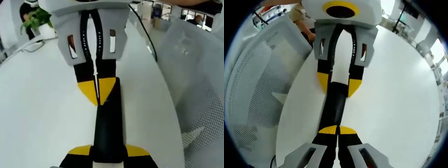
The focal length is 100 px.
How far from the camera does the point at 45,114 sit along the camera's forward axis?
152 mm

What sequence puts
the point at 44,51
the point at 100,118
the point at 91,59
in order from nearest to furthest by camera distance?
the point at 91,59, the point at 100,118, the point at 44,51

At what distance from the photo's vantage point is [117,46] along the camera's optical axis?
0.110 metres

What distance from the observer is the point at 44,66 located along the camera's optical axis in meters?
0.278

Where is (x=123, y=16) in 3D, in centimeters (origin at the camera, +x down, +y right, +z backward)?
(-7.1, 1.2, -8.9)

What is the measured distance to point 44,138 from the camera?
117 millimetres

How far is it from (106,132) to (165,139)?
0.297ft

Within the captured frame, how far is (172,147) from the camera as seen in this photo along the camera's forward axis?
107mm

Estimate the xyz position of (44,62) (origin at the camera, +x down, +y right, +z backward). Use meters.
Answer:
(-0.086, -0.241, -0.300)

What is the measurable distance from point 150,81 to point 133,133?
0.404 ft

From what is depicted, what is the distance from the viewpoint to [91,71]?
12.0 centimetres

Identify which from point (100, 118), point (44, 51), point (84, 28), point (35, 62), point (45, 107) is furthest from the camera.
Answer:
point (44, 51)

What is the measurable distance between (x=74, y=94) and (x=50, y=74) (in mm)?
122

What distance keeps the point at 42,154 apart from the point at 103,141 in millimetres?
103

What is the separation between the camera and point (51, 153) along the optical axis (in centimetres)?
10.2

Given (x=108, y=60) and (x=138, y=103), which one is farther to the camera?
(x=138, y=103)

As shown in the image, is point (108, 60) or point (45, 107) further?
point (45, 107)

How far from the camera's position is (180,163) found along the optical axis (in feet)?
0.279

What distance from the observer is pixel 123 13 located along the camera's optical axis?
86mm

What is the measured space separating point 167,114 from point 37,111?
0.246m

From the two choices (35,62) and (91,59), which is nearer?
(91,59)

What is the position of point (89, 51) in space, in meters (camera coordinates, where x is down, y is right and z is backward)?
(-0.039, -0.027, -0.114)

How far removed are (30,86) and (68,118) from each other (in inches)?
6.84
